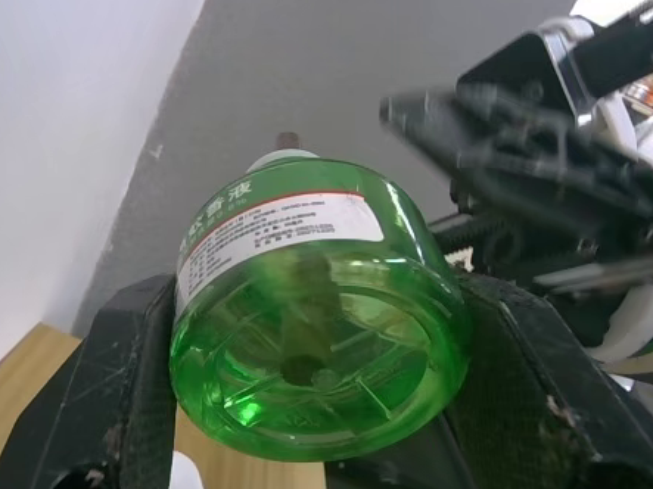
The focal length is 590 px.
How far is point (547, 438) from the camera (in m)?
0.06
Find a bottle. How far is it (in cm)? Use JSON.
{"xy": [322, 330], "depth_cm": 8.0}
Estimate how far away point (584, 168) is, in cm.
12.6
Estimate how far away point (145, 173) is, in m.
0.65
